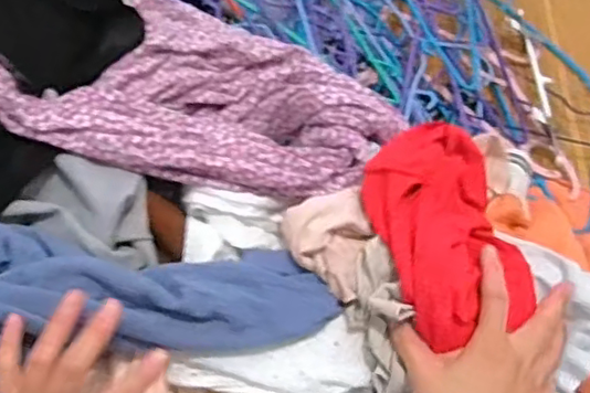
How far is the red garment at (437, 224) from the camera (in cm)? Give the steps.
Endpoints: (424, 123), (512, 331)
Real span ≈ 17.8 cm
Apparent span = √((512 − 424)² + (331 − 123)²) = 226 px
Focal length ≈ 650 px
Depth = focal length × real span ÷ apparent span = 650 × 17.8 ÷ 226 = 51.2 cm
